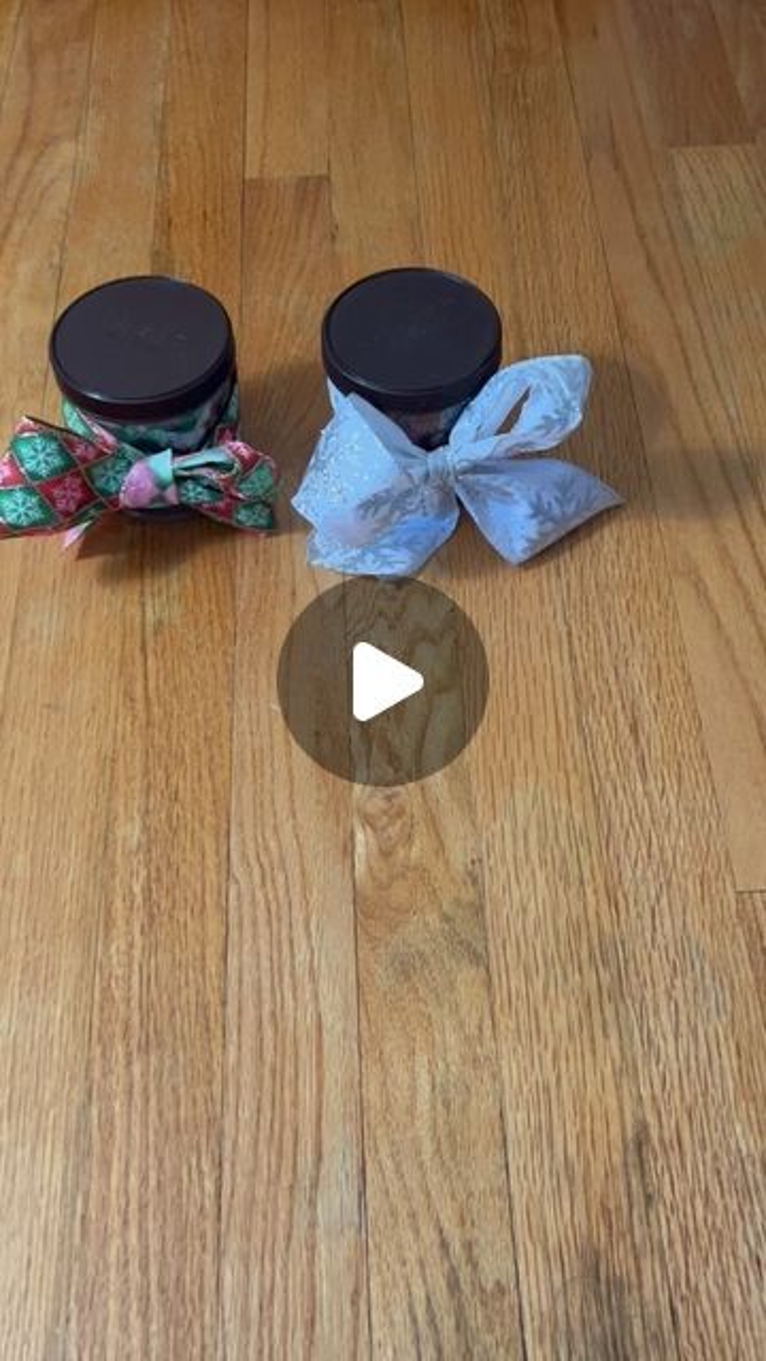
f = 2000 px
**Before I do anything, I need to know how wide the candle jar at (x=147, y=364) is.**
Around 8.4cm.

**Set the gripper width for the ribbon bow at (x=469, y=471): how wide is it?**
Around 12.6cm.

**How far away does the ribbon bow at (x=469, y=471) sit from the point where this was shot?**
Around 90.3cm.

